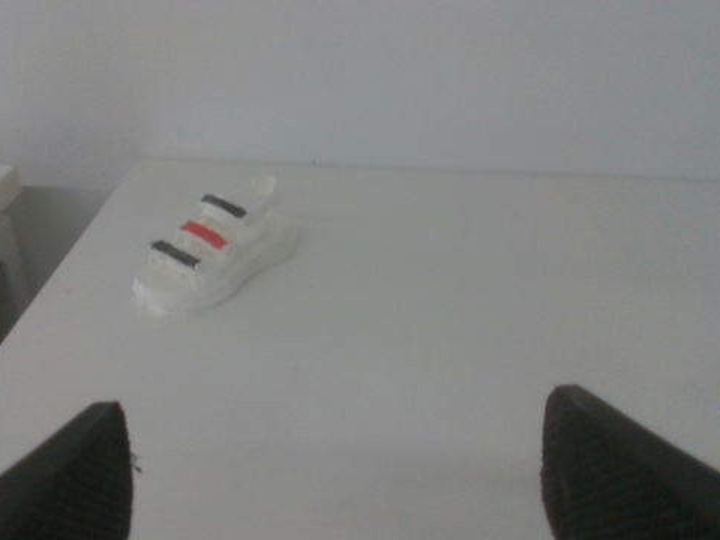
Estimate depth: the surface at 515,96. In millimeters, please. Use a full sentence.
The estimated depth of the surface at 515,96 from the camera is 621 mm.

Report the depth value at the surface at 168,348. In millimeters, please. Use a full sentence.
The distance between the lens and the surface at 168,348 is 400 mm.

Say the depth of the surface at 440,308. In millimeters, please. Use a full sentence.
The range from the camera to the surface at 440,308 is 448 mm.

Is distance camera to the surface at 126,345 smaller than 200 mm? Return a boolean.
False

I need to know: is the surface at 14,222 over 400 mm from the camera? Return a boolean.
True

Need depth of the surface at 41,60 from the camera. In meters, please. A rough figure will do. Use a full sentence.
The surface at 41,60 is at a depth of 0.61 m.

